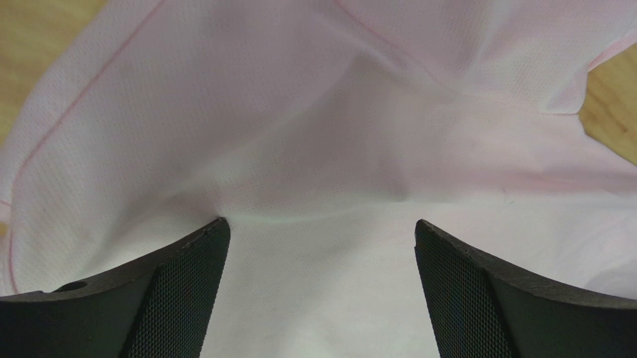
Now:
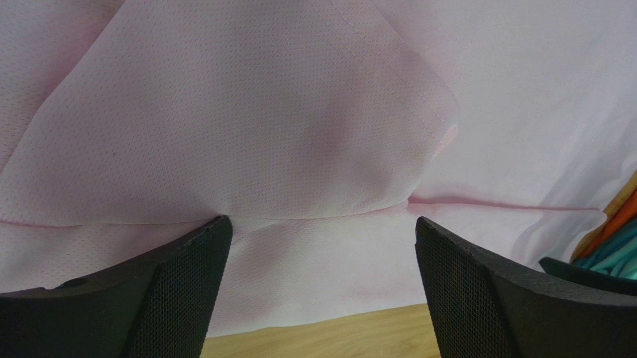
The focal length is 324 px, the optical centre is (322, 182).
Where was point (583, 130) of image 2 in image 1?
hidden
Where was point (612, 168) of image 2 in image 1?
hidden
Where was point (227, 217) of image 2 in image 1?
on the gripper
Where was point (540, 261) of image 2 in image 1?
out of view
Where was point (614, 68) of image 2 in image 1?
hidden
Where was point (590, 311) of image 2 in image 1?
on the gripper
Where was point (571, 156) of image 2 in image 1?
hidden
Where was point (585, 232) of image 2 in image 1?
out of view
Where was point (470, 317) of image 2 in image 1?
on the gripper
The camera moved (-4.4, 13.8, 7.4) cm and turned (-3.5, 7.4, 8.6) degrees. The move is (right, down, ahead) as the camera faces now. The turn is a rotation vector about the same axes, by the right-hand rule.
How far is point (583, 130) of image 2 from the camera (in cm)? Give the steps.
Match in image 1: hidden, so can't triangulate
Depth by eye ≈ 27.6 cm
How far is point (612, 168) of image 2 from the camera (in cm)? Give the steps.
Match in image 1: hidden, so can't triangulate
Depth by eye ≈ 35.5 cm
